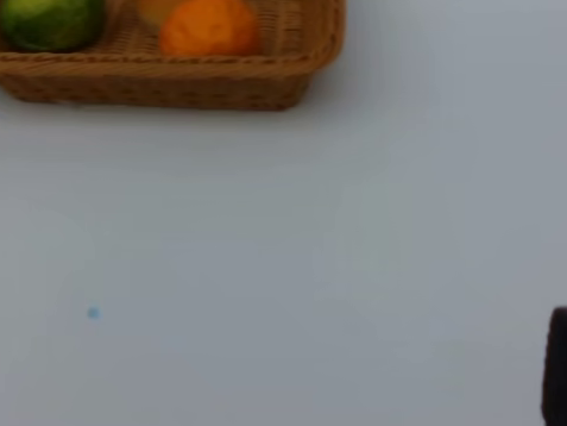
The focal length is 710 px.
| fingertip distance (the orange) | 16.0 inches |
